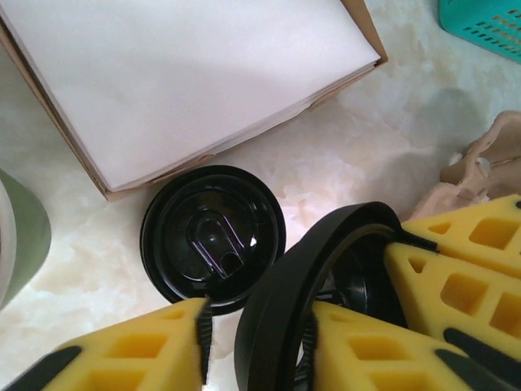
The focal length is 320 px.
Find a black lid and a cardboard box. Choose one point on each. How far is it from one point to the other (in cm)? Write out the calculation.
Black lid: at (214, 228), depth ~ 20.4 cm
Cardboard box: at (35, 85), depth ~ 15.9 cm
Offset across the image ~ 11.4 cm
Depth offset = 20.4 - 15.9 = 4.5 cm
Distance = sqrt(offset across the image**2 + depth offset**2) = sqrt(11.4**2 + 4.5**2) = 12.3 cm
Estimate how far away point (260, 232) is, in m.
0.209
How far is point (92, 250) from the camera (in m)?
0.199
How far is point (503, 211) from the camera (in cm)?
9.8
